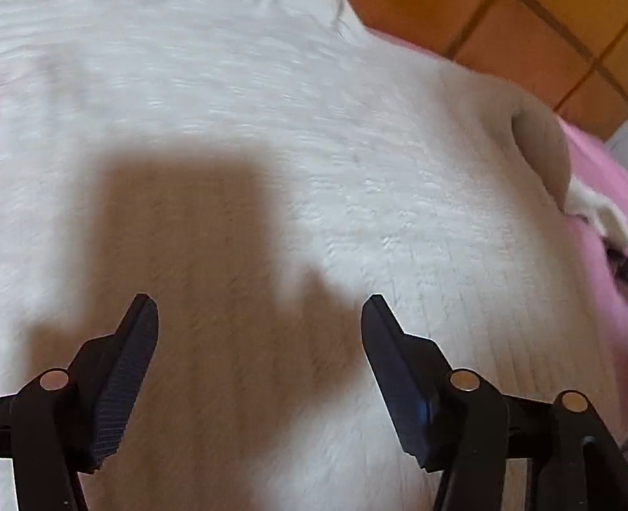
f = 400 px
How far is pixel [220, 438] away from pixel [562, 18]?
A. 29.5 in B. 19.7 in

A. 29.5 in

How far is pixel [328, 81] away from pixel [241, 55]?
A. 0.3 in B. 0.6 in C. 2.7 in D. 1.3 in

C. 2.7 in

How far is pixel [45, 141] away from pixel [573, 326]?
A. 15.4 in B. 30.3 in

A. 15.4 in

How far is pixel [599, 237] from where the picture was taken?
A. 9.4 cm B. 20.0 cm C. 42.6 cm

C. 42.6 cm

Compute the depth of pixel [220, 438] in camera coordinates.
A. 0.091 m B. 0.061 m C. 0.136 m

C. 0.136 m

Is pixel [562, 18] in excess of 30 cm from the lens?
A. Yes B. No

A. Yes

